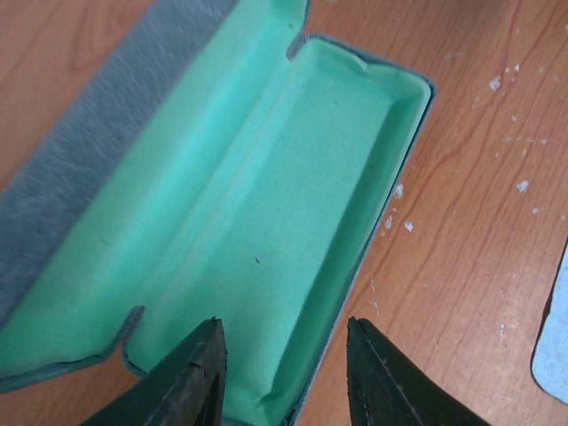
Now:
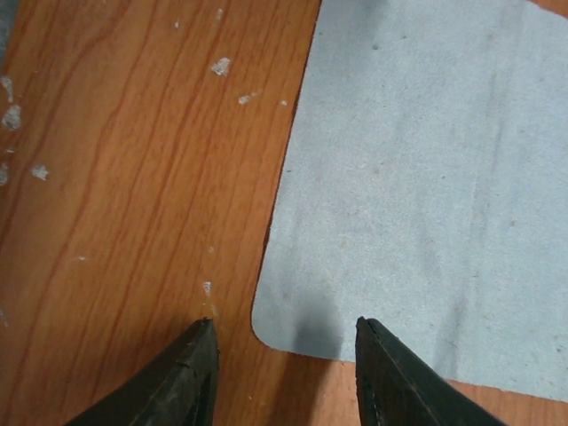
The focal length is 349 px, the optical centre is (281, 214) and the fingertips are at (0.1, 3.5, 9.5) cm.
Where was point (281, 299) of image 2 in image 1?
[555, 358]
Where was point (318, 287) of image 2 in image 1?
out of view
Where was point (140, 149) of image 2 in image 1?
[468, 226]
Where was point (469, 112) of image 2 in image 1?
out of view
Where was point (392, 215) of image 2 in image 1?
out of view
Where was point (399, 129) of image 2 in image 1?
out of view
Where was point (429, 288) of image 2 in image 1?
out of view
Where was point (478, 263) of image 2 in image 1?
out of view
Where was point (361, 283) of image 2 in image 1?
out of view
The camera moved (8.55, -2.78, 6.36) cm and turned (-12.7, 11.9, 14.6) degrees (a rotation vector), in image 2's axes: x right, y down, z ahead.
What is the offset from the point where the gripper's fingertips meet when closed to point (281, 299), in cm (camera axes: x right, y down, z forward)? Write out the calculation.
In image 1: (555, 358)
Lens distortion: small
Corrected for the turn = (555, 358) rotated by (12.7, -11.9, -14.6) degrees = (459, 210)
Disparity in x = 459 - 281 = 178 px
Pixels from centre = 459 - 281 = 178 px
Depth = (focal length · move right - pixels from centre · move ahead) / disparity = (349 · 8.55 - 178 · 6.36) / 178 = (2983.95 - 1132.08) / 178 = 1851.87 / 178 = 10.4 cm
Right of the camera = (x - centre x) · depth / focal length = (281 - 281) · 10.4 / 349 = 0.0 cm
Down from the camera = (y - centre y) · depth / focal length = (299 - 214) · 10.4 / 349 = 2.5 cm
From the fingertips = (right, down, depth) - fingertips = (0.0, 2.5, 10.4) - (0.1, 3.5, 9.5) = (-0.1, -1.0, 0.9) cm
Between the fingers? maybe
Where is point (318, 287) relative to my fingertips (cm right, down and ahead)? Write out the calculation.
In image 1: out of view, so can't triangulate
Estimated depth ≈ 10.5 cm
Right of the camera = (x - centre x) · depth / focal length = (318 - 281) · 10.5 / 349 = 1.1 cm
Down from the camera = (y - centre y) · depth / focal length = (287 - 214) · 10.5 / 349 = 2.2 cm
From the fingertips = (right, down, depth) - fingertips = (1.1, 2.2, 10.5) - (0.1, 3.5, 9.5) = (1.0, -1.3, 1.0) cm
Between the fingers? maybe
